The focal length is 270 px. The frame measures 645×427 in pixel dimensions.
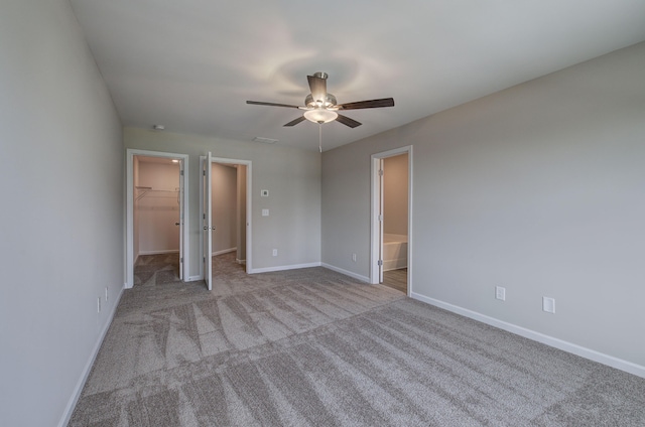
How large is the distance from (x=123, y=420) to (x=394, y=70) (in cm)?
320

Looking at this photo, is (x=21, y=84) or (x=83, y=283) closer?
(x=21, y=84)

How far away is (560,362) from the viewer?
2219 millimetres

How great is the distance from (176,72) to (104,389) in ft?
8.46

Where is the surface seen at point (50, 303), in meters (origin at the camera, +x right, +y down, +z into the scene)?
(-1.39, 0.46, 1.39)

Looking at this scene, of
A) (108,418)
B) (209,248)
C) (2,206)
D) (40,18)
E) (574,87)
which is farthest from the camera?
(209,248)

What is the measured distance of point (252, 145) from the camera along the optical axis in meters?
5.06

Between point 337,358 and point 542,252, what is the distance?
2.13 m

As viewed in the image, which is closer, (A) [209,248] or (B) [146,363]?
(B) [146,363]

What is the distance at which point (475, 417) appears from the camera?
1.62 metres

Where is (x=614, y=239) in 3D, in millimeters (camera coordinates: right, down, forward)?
(2306, 203, 2146)

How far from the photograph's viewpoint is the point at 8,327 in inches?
38.9

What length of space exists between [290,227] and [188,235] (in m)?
1.86

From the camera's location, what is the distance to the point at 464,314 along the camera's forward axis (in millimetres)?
3154

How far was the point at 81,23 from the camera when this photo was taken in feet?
6.14

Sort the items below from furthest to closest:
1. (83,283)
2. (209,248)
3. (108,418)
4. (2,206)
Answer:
(209,248) > (83,283) > (108,418) > (2,206)

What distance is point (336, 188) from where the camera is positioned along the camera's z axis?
5.38 meters

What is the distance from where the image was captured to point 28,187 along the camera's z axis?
3.86 ft

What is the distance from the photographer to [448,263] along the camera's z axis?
3342mm

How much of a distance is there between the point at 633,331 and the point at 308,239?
451cm

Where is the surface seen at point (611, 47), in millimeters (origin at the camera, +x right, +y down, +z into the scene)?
(2222, -1276, 2090)

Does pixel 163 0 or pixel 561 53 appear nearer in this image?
pixel 163 0

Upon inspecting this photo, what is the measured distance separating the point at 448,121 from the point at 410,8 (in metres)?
1.89
